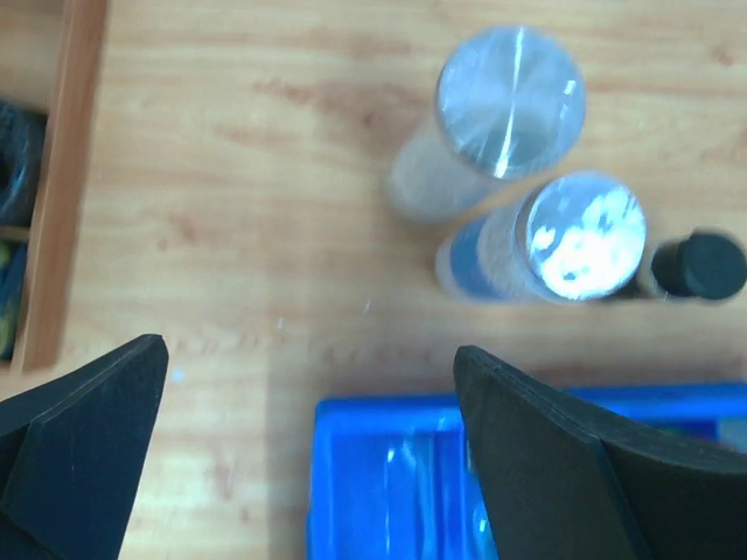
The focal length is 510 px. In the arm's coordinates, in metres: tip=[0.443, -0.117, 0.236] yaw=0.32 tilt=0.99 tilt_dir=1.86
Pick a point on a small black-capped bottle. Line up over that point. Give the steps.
Small black-capped bottle: at (698, 266)
Spot straight below the gripper: (296, 344)
Error right in the picture ≈ 0.219 m
Error up in the picture ≈ 0.045 m
Picture right, in the arm's axes = (cos(yaw), sin(yaw)) = (cos(0.32), sin(0.32)) = (0.949, 0.315)
Picture up, in the arm's axes = (-sin(yaw), cos(yaw)) = (-0.315, 0.949)
Move = error right × picture right + error up × picture up = 0.219 × (0.949, 0.315) + 0.045 × (-0.315, 0.949) = (0.194, 0.112) m
New position = tip + move = (0.443, -0.117) + (0.194, 0.112) = (0.637, -0.005) m
Length of the move = √(0.194² + 0.112²) = 0.224 m
Lined up to begin with (within 0.02 m)? 0.224 ≥ 0.02, so no
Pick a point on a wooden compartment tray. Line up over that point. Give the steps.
Wooden compartment tray: at (57, 233)
Spot straight below the gripper: (296, 344)
Error right in the picture ≈ -0.163 m
Error up in the picture ≈ 0.071 m
Picture right, in the arm's axes = (cos(yaw), sin(yaw)) = (cos(0.32), sin(0.32)) = (0.949, 0.315)
Picture up, in the arm's axes = (-sin(yaw), cos(yaw)) = (-0.315, 0.949)
Move = error right × picture right + error up × picture up = -0.163 × (0.949, 0.315) + 0.071 × (-0.315, 0.949) = (-0.177, 0.016) m
New position = tip + move = (0.443, -0.117) + (-0.177, 0.016) = (0.266, -0.101) m
Length of the move = √((-0.177)² + 0.016²) = 0.178 m
Lined up to begin with (within 0.02 m)? 0.178 ≥ 0.02, so no
